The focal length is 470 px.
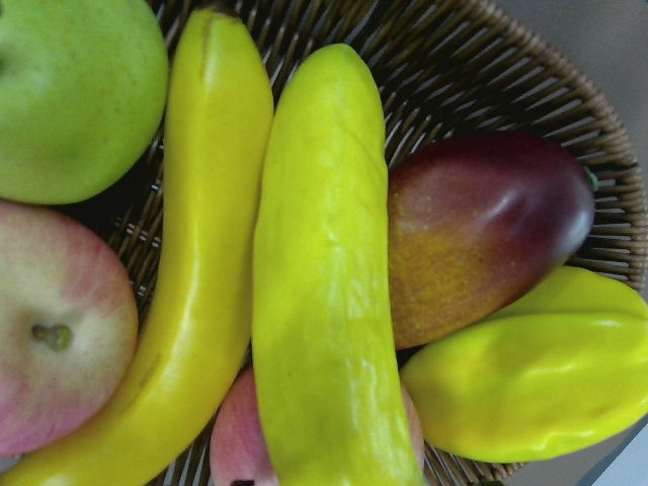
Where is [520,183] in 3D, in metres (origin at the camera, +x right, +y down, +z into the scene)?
(0.063, -0.018, 0.149)

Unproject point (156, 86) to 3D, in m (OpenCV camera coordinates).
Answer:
(-0.049, -0.046, 0.138)

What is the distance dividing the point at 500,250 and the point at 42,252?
14.1 centimetres

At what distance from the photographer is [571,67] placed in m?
0.152

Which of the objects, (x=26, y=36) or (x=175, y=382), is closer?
(x=26, y=36)

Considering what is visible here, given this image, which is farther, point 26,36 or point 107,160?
point 107,160

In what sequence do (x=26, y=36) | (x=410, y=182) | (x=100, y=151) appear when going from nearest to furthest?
(x=26, y=36), (x=100, y=151), (x=410, y=182)

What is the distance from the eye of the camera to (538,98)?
166mm

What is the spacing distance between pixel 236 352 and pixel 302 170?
0.228 ft

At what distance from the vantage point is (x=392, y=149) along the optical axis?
199mm

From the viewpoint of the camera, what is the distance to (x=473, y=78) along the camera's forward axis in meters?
0.169

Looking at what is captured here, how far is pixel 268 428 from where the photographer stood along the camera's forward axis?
132 millimetres

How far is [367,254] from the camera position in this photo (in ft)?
0.427

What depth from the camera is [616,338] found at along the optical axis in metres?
0.153

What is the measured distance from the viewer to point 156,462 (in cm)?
16.1

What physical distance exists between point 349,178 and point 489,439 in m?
0.108

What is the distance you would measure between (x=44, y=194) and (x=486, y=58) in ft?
0.481

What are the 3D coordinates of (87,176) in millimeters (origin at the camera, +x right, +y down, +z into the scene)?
(-69, -19, 137)

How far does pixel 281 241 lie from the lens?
13.4cm

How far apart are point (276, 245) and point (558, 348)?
0.101 meters

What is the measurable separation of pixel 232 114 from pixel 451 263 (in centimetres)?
8.4

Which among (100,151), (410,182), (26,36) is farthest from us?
(410,182)

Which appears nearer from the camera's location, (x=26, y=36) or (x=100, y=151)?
(x=26, y=36)
